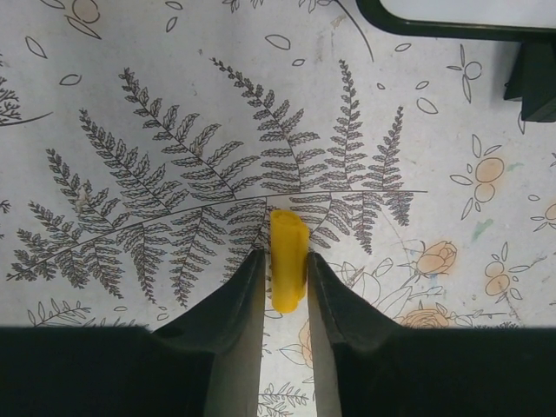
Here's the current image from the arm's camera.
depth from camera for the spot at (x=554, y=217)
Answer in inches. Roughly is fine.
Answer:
Somewhere near 6 in.
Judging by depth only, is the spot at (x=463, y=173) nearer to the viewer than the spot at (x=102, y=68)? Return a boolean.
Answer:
false
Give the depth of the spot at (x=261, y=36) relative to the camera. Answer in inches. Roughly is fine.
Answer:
About 5 in from the camera.
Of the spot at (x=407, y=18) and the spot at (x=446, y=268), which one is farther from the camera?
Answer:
Farther: the spot at (x=446, y=268)
